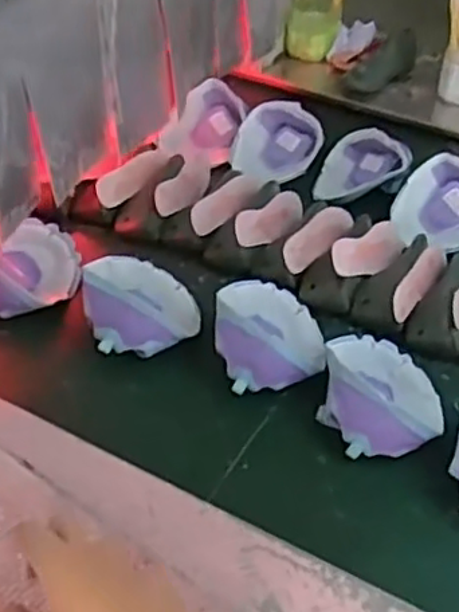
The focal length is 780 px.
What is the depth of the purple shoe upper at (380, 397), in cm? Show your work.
Opposite edges: (316, 414), (443, 414)
Physical span: about 13.5 cm
Span in pixels = 443 - 316 = 127 px
Depth = focal length * physical span / span in pixels = 780 * 13.5 / 127 = 82.9 cm
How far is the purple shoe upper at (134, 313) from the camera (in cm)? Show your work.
Opposite edges: (83, 306), (198, 307)
Physical span: about 13.5 cm
Span in pixels = sqrt((198 - 83)^2 + (307 - 306)^2) = 115 px
Depth = focal length * physical span / span in pixels = 780 * 13.5 / 115 = 91.6 cm
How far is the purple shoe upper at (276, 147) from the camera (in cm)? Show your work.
Opposite edges: (233, 142), (323, 142)
Physical span: about 13.4 cm
Span in pixels = 323 - 233 = 90 px
Depth = focal length * physical span / span in pixels = 780 * 13.4 / 90 = 116.1 cm
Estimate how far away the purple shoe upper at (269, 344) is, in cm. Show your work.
Opposite edges: (258, 280), (258, 392)
Physical span: about 12.7 cm
Span in pixels = 392 - 280 = 112 px
Depth = focal length * physical span / span in pixels = 780 * 12.7 / 112 = 88.4 cm
